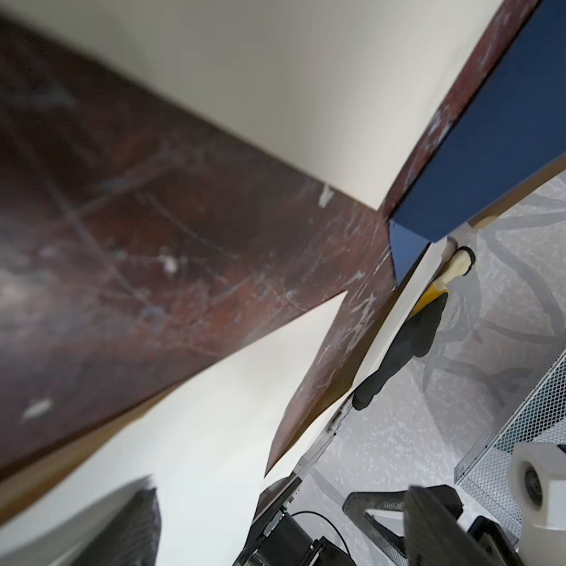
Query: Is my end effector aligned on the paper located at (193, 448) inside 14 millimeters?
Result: no
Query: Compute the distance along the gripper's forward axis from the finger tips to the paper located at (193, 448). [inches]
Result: It's 0.6 inches.
